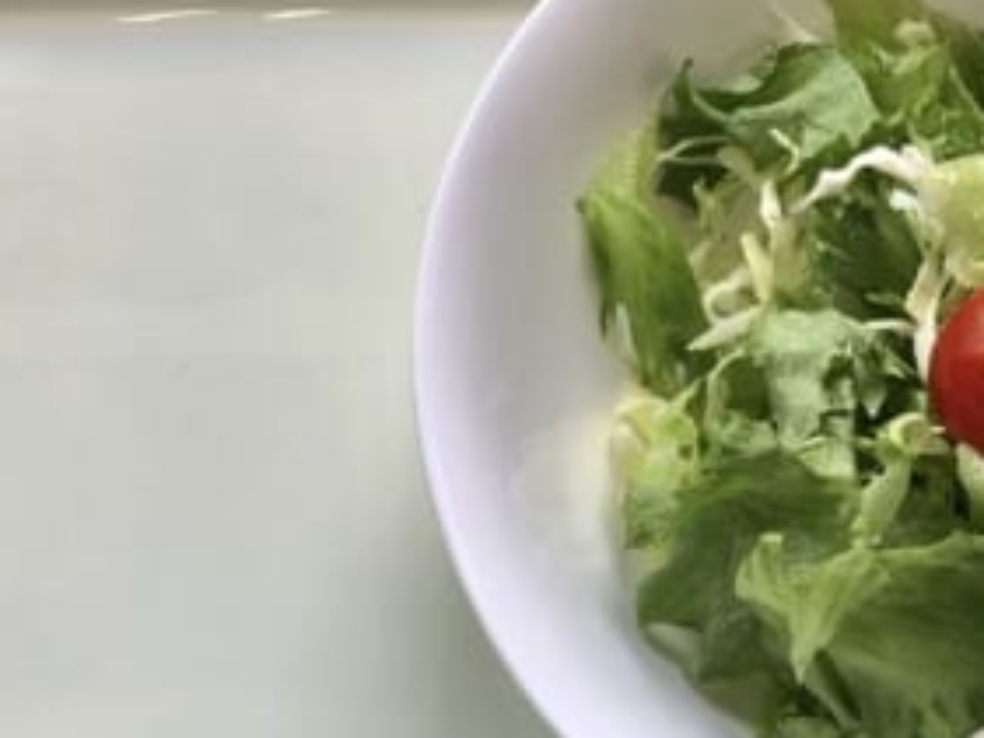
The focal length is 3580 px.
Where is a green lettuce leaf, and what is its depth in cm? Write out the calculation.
Location: (642, 267)
Endpoints: (618, 145), (667, 389)
Size in pixels = sqrt((667 - 618)**2 + (389 - 145)**2) = 249 px
Actual size ~ 3.1 cm
Depth = focal length * actual size / size in pixels = 3580 * 3.1 / 249 = 44.6 cm
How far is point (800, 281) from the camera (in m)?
0.45
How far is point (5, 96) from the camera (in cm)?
47.3
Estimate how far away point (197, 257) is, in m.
0.47
